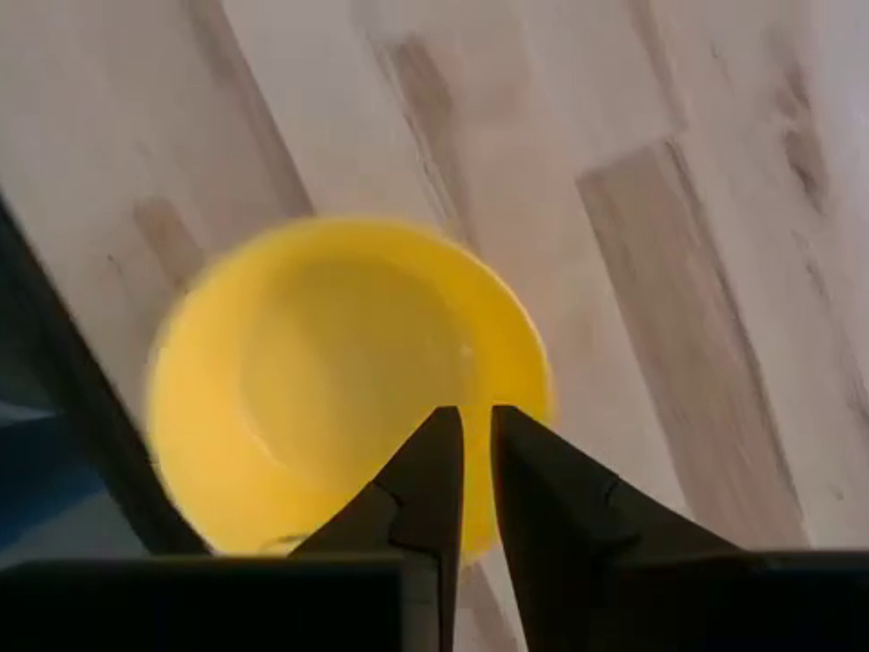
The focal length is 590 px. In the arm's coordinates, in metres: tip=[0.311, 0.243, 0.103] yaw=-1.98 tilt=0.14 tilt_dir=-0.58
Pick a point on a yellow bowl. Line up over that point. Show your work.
Yellow bowl: pixel (326, 370)
Where the gripper would land: (441, 315)
Error right in the picture ≈ -0.043 m
Error up in the picture ≈ -0.021 m
Picture right, in the arm's axes = (cos(yaw), sin(yaw)) = (cos(-1.98), sin(-1.98)) = (-0.398, -0.917)
Picture up, in the arm's axes = (-sin(yaw), cos(yaw)) = (0.917, -0.398)
Move = error right * picture right + error up * picture up = -0.043 * (-0.398, -0.917) + (-0.021) * (0.917, -0.398) = (-0.002, 0.048) m
Goal = tip + move = (0.311, 0.243) + (-0.002, 0.048) = (0.309, 0.291) m
Length of the move = sqrt((-0.002)^2 + 0.048^2) = 0.048 m
Lined up already (within 0.02 m)? 0.048 >= 0.02, so no
